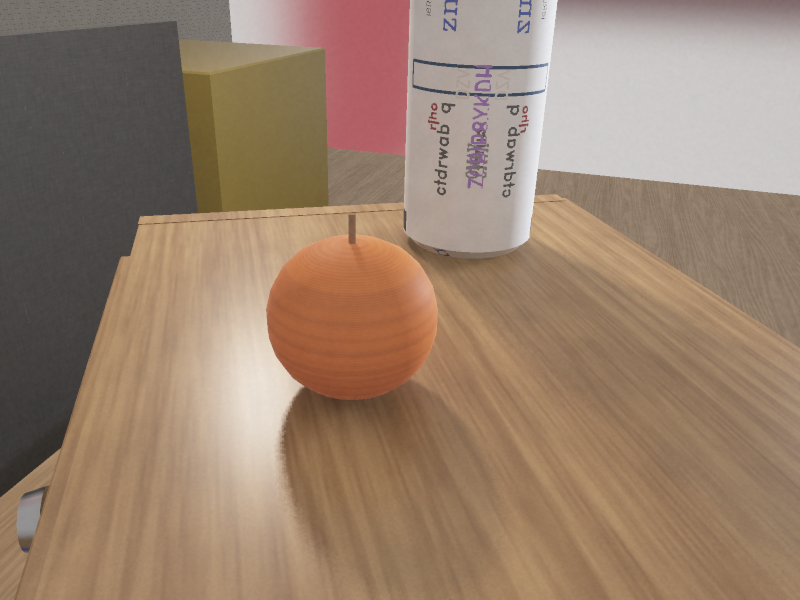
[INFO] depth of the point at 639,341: 282 mm
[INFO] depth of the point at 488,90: 316 mm
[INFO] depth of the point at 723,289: 2882 mm
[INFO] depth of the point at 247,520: 184 mm
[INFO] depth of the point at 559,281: 335 mm
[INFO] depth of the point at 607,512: 190 mm
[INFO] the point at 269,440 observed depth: 216 mm
